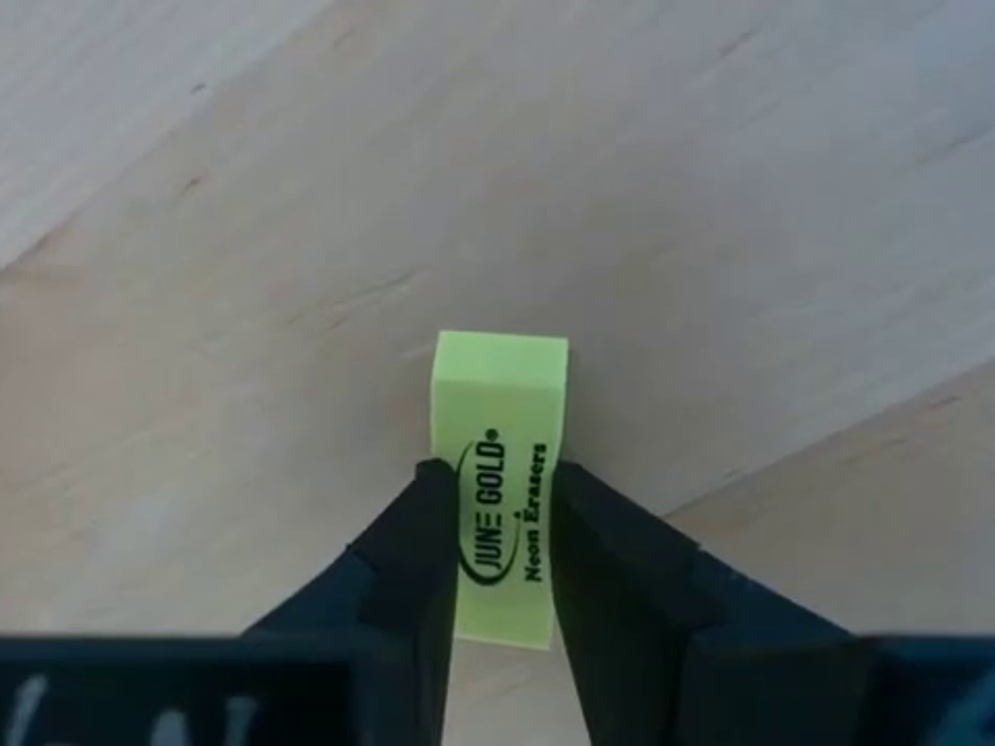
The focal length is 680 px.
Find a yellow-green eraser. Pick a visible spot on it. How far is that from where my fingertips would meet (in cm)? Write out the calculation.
Where the fingertips would meet: at (508, 490), depth ≈ 10.9 cm
Yellow-green eraser: at (500, 423), depth ≈ 10.1 cm
Forward = object depth - fingertip depth = 10.1 - 10.9 = -0.8 cm
Right of the fingertips ≈ -0.2 cm
Down from the fingertips ≈ -1.1 cm
Straight-line distance = sqrt(forward^2 + right^2 + down^2) = sqrt((-0.8)^2 + (-0.2)^2 + (-1.1)^2) = 1.4 cm
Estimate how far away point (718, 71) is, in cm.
9.4
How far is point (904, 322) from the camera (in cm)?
9.6
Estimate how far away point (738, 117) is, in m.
0.095
